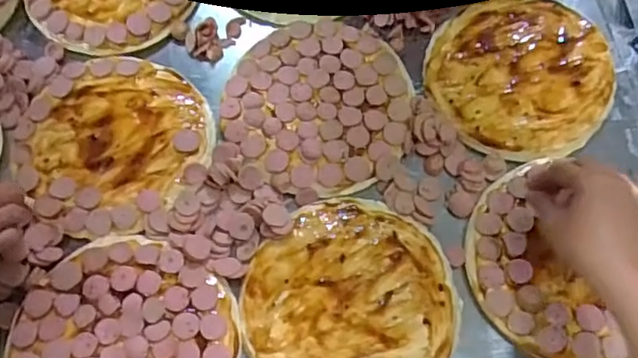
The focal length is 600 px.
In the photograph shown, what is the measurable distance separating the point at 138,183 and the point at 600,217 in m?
0.43

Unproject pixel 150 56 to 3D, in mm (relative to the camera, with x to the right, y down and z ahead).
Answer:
(-194, -142, 688)

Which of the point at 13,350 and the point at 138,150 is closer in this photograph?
the point at 13,350

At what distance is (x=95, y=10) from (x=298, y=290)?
40.2cm

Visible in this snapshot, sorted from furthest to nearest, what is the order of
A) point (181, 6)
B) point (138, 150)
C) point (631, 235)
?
1. point (181, 6)
2. point (138, 150)
3. point (631, 235)

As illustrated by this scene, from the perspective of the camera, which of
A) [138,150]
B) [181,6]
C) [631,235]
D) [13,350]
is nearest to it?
[631,235]

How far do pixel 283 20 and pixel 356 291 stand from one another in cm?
33.0

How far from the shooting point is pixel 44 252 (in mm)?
574

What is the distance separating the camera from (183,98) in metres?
0.65

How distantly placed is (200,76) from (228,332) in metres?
0.29

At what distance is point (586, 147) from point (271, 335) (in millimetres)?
382

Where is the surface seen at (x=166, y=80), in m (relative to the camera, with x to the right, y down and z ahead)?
(-0.167, -0.107, 0.653)

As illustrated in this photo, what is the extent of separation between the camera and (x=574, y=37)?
2.145 ft

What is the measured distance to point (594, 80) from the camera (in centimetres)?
63.4

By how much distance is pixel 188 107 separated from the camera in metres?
0.64

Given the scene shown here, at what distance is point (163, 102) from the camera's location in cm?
64.0

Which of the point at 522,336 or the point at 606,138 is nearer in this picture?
the point at 522,336

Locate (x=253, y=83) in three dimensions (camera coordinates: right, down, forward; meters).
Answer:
(-0.070, -0.103, 0.646)

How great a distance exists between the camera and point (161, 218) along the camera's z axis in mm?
591

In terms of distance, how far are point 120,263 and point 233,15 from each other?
0.32m

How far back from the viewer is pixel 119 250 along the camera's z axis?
1.881ft

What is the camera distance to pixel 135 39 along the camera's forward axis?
67.3 cm

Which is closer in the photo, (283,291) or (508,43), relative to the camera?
(283,291)
